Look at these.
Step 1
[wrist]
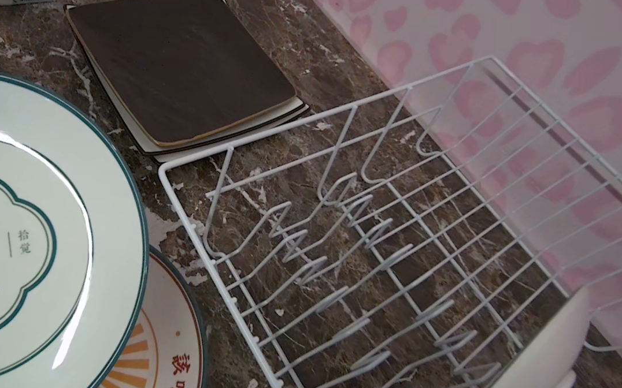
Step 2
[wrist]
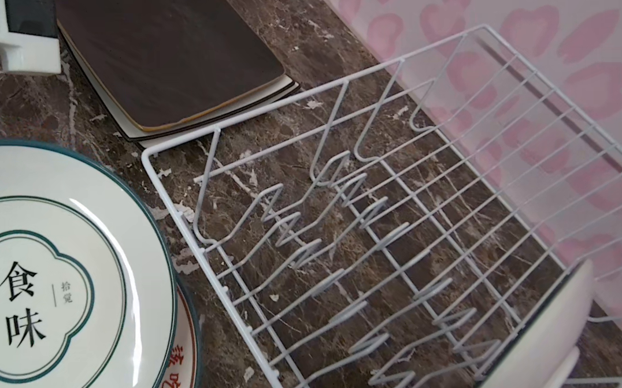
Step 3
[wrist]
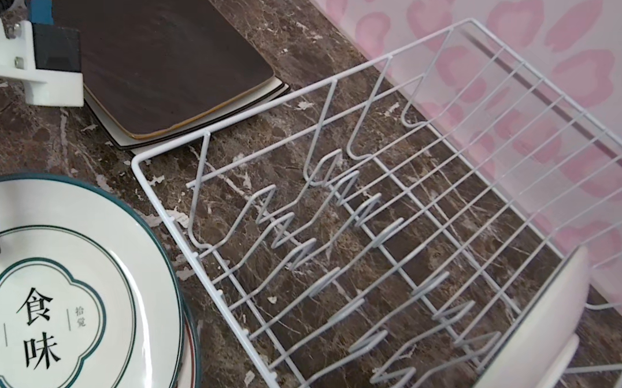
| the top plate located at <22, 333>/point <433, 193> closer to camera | The top plate located at <22, 333>. |
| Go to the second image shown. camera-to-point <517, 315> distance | 46.5 centimetres. |
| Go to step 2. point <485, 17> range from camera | 55.6 centimetres. |
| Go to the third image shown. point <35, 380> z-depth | 21.7 centimetres. |
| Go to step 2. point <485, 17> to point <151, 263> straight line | 50.4 centimetres. |
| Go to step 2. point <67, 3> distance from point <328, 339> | 40.3 centimetres. |
